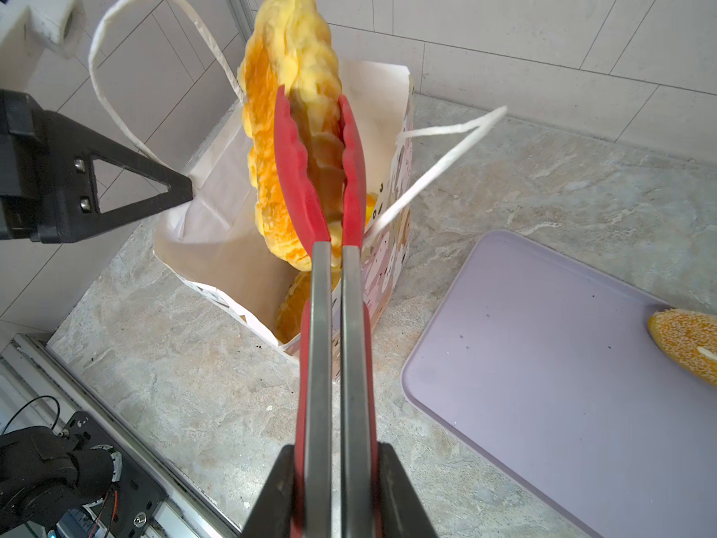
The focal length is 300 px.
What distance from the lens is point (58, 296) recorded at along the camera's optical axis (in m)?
0.522

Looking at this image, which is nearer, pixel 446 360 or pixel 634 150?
pixel 446 360

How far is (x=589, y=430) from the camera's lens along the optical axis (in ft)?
1.162

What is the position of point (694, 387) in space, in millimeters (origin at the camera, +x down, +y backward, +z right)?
(125, -363, 378)

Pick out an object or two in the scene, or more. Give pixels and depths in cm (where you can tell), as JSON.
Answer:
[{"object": "lilac tray", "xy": [551, 396], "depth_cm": 37.2}, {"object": "seeded bun", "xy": [714, 354]}]

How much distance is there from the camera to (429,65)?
0.572 meters

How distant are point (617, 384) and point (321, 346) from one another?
1.426ft

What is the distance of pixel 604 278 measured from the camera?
413mm

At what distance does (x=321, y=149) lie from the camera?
0.143m

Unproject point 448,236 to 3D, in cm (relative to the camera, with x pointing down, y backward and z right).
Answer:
(-4.4, -47.5, 13.4)

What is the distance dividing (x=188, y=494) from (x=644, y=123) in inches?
32.00

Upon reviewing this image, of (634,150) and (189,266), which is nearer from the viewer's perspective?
(189,266)

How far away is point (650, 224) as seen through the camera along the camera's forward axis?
1.473 feet

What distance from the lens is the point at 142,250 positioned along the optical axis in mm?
536

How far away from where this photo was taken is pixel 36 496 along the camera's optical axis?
10.47 inches

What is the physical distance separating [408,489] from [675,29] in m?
0.587

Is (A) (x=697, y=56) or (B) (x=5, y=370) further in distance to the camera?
(B) (x=5, y=370)

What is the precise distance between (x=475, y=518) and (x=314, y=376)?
0.367 m
